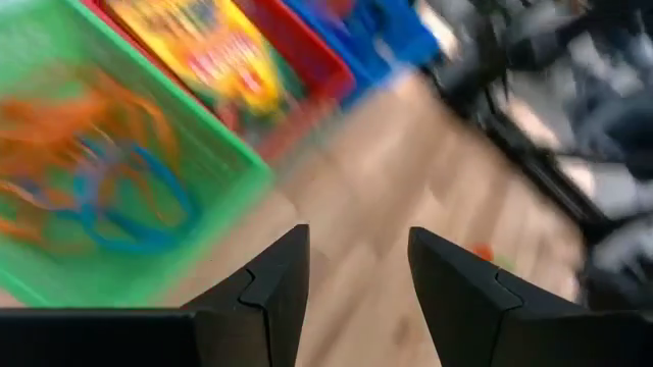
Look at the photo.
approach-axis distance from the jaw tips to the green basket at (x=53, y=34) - 4 inches
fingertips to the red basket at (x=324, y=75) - 7 inches
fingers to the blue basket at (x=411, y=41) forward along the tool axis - 10 inches
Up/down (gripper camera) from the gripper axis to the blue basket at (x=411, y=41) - up
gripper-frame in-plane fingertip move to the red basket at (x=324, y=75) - 1 inch left / 2 inches up
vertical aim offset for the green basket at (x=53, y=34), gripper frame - 3 inches up
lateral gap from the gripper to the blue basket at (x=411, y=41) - 3 inches right
